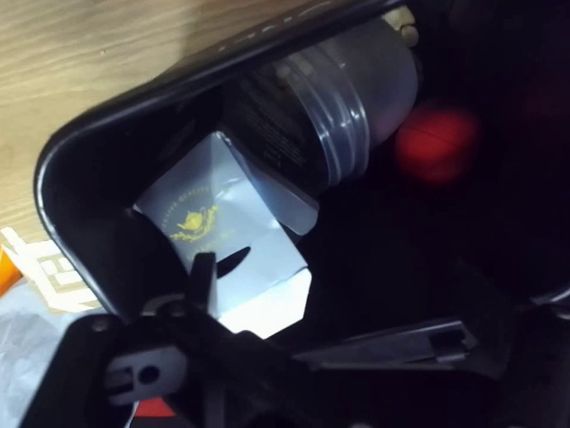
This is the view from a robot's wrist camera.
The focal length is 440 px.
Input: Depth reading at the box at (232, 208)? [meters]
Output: 0.174 metres
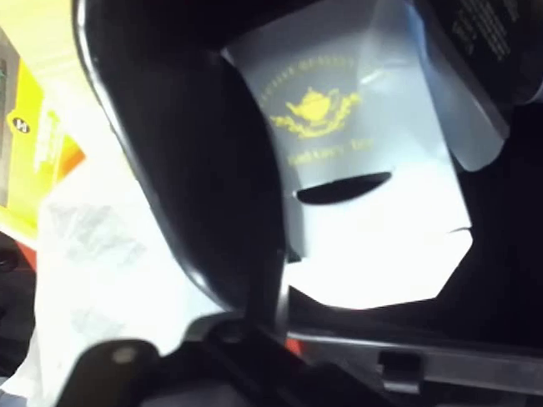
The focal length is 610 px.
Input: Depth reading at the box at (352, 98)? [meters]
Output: 0.150 metres
